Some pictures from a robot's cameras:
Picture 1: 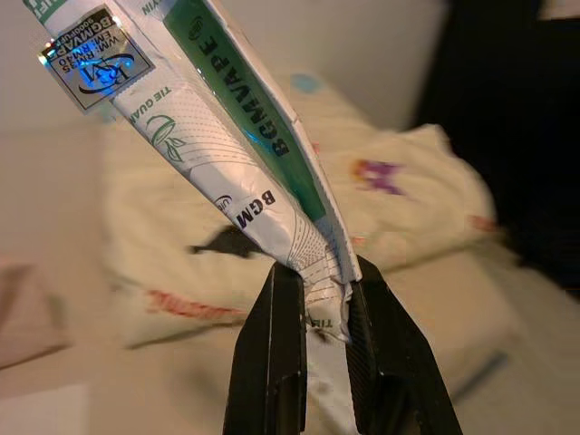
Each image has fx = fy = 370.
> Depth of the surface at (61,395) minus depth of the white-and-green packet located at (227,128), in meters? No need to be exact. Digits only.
0.34
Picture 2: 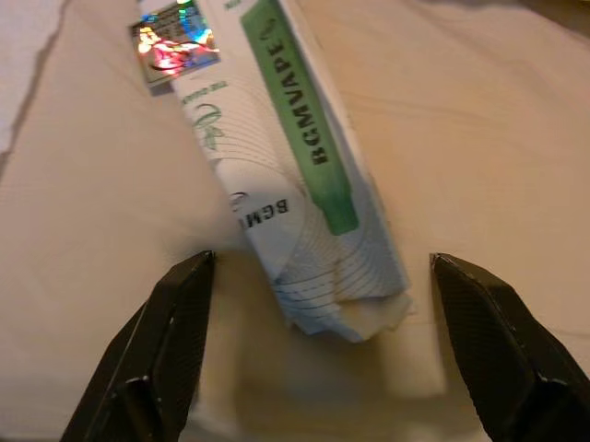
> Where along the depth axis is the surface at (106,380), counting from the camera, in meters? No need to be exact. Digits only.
0.07
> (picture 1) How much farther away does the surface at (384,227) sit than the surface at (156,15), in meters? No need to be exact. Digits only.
0.54
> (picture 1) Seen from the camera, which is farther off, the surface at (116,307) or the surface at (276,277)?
surface at (116,307)
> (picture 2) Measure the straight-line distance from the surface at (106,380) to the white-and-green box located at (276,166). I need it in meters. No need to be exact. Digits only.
0.06
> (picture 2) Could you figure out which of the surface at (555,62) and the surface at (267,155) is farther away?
surface at (555,62)
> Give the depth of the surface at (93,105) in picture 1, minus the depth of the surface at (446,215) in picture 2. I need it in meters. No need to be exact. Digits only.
-0.02
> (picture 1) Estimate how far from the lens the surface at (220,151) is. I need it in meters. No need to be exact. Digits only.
0.08
